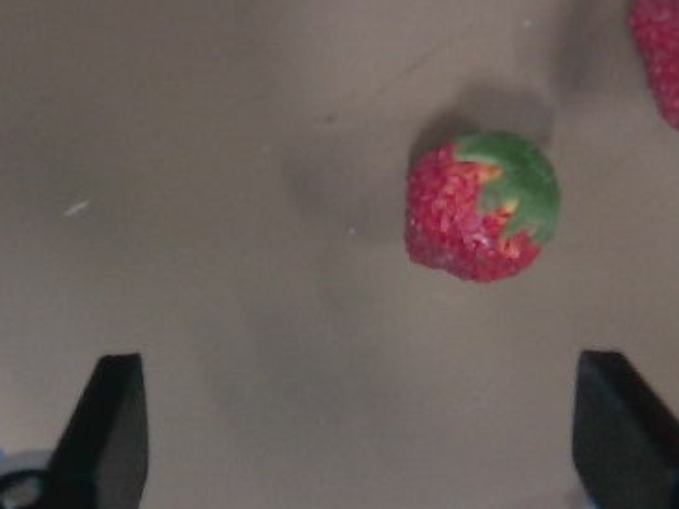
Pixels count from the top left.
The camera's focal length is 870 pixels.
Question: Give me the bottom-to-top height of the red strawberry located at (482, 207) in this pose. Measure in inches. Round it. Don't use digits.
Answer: One inch

